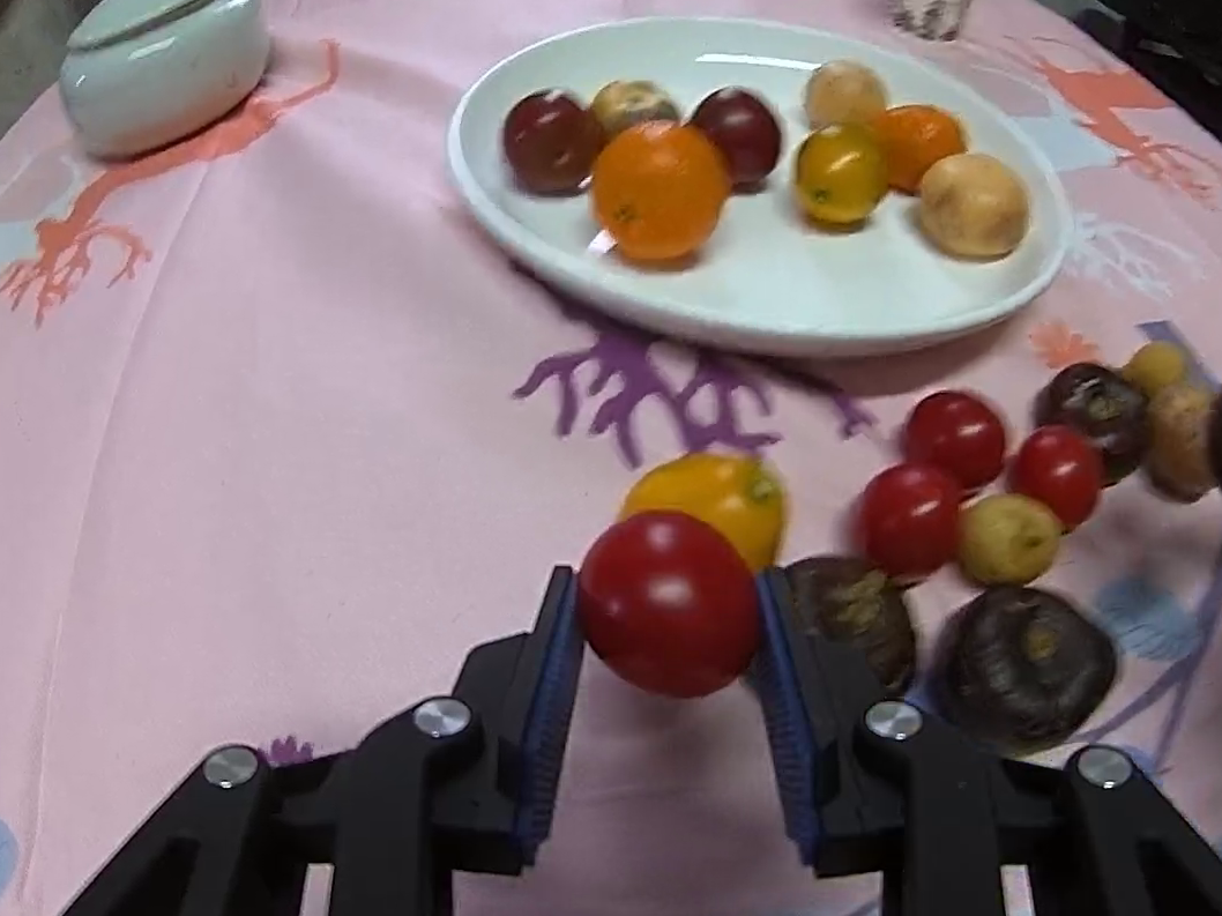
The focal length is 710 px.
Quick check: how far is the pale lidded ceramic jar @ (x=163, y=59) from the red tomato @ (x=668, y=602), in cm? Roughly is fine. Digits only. 38
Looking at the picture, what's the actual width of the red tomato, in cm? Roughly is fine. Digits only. 3
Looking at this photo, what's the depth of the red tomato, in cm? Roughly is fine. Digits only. 10
